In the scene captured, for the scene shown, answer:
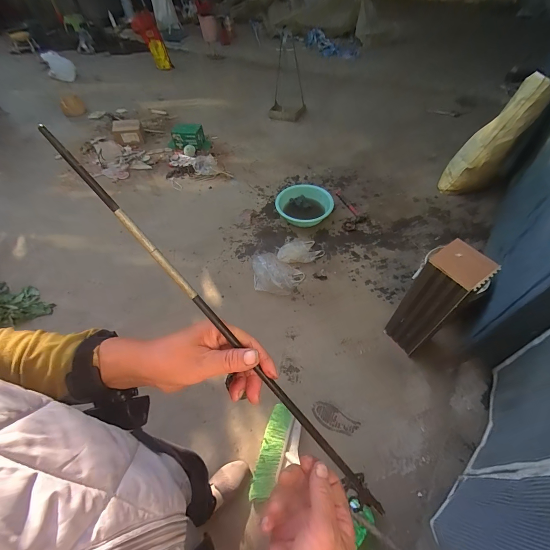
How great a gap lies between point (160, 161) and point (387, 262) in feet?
6.511

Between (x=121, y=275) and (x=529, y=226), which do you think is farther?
(x=121, y=275)

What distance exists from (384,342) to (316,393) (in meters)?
0.401

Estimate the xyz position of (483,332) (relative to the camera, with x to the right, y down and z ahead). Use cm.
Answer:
(82.7, 22.7, 115.2)

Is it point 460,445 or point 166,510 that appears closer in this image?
point 166,510

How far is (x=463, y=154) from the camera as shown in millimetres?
1913

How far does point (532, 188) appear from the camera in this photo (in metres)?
1.378

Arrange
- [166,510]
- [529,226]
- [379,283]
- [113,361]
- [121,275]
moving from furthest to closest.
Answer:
[121,275] > [379,283] > [529,226] > [113,361] > [166,510]

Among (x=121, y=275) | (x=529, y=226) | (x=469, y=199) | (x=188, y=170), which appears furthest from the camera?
(x=188, y=170)

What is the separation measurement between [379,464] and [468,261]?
78.4cm

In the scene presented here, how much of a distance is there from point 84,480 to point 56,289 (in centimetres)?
189.7

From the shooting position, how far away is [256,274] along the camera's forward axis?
1.529m

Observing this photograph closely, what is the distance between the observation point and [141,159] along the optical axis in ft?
8.167

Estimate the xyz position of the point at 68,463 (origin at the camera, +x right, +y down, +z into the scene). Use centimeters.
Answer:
(-13.8, 12.6, 19.4)

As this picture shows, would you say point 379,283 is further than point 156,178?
No

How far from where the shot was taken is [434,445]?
3.523 feet

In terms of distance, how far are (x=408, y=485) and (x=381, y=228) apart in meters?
1.324

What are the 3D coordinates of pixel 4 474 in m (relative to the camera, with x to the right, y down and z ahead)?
(-0.150, 0.111, 0.161)

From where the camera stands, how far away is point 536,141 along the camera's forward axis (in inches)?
70.22

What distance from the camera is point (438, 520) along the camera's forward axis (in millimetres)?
840

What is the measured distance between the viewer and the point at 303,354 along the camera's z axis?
4.385 ft

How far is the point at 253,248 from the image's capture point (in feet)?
5.748

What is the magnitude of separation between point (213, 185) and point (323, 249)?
1.074m
